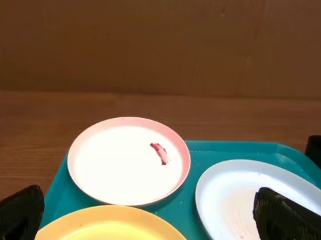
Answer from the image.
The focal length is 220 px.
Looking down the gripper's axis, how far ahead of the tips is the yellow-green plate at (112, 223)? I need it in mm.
Close to 104 mm.
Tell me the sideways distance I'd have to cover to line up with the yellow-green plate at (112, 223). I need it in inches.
About 1.7 in left, I think.
